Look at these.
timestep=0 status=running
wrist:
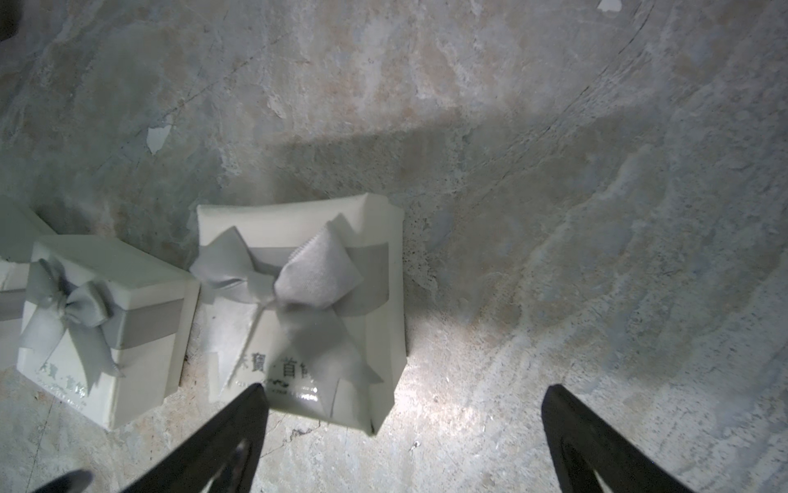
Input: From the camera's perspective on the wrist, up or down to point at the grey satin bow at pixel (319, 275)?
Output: up
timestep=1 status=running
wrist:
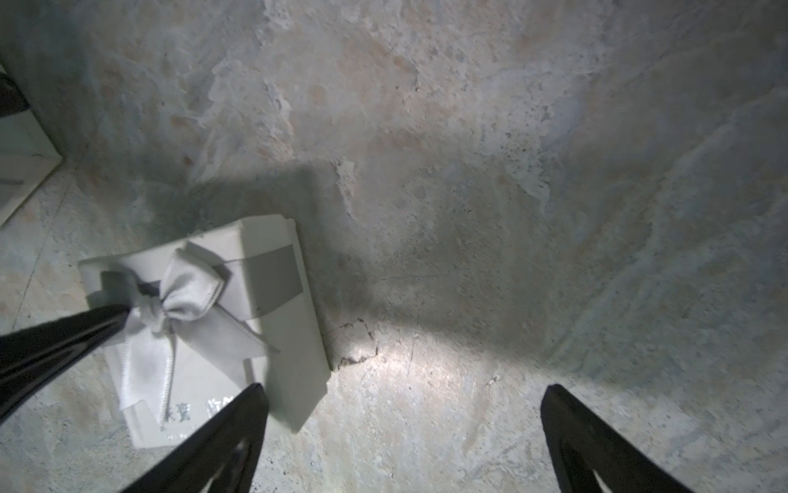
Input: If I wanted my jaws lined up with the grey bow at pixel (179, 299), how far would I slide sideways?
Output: left: 7.7 centimetres
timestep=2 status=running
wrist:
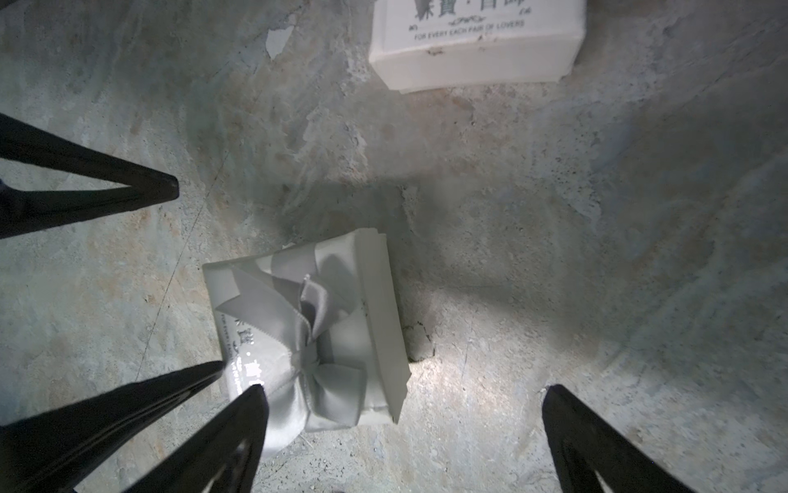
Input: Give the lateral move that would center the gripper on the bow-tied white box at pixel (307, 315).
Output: left: 3.7 centimetres
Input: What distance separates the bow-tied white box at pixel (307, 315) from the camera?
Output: 10.7 centimetres
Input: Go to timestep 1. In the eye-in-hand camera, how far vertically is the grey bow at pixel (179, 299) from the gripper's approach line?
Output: up: 2.9 centimetres
